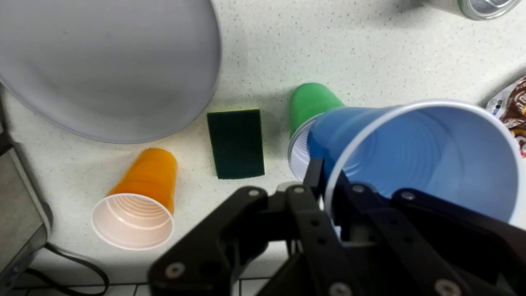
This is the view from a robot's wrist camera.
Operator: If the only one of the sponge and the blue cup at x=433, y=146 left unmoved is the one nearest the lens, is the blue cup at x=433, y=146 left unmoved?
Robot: yes
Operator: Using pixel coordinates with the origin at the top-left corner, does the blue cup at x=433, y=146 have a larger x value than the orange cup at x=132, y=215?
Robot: yes
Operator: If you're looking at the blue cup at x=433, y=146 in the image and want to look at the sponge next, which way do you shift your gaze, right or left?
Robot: left
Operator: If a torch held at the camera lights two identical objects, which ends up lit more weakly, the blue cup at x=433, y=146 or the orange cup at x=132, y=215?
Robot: the orange cup
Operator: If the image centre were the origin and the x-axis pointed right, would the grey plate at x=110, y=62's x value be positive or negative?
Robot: negative
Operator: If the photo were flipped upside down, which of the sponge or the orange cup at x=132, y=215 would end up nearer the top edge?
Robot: the orange cup
